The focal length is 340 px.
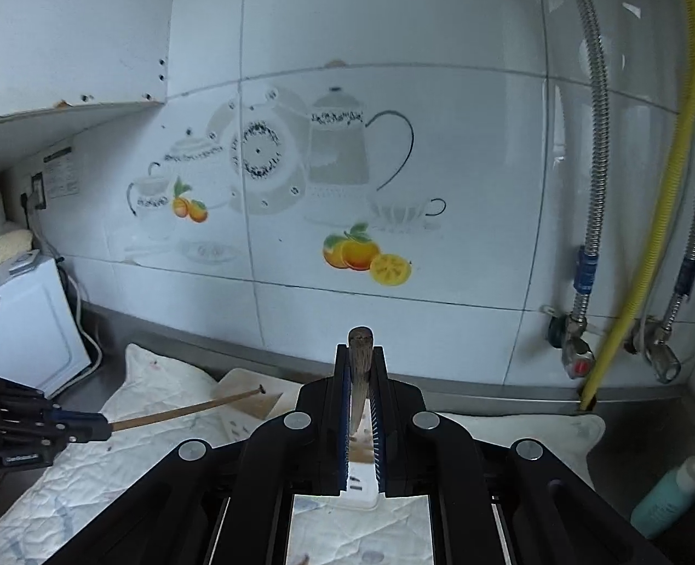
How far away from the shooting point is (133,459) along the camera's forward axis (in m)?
0.375

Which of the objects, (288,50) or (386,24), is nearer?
(386,24)

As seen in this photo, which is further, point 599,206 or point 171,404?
point 171,404

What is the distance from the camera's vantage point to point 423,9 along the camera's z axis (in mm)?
244

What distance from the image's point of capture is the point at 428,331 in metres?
0.384

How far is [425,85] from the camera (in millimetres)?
278

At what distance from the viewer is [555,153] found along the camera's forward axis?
26.6cm

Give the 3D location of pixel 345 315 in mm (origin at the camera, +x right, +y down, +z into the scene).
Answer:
(-3, 40, 406)

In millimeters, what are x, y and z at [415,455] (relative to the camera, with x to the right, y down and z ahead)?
(16, 40, 70)

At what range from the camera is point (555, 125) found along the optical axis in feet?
0.836

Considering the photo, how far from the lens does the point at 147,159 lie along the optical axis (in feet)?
1.310

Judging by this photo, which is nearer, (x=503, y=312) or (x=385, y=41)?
(x=385, y=41)

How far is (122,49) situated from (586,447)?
791mm

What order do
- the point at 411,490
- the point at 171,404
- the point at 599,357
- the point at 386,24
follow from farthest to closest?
the point at 171,404
the point at 599,357
the point at 386,24
the point at 411,490

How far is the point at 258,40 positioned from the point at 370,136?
0.578 feet

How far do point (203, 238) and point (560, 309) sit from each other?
0.453 meters

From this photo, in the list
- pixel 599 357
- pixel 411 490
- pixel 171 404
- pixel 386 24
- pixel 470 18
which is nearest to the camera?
pixel 411 490

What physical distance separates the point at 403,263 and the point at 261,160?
19.7 cm

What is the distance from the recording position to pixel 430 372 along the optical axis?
0.406m

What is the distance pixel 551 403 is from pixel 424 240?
10.32 inches

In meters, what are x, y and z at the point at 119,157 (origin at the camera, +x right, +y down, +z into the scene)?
(-0.358, -0.191, 0.413)

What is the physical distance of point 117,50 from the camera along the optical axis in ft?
0.828

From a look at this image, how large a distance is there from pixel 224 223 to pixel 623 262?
0.479m
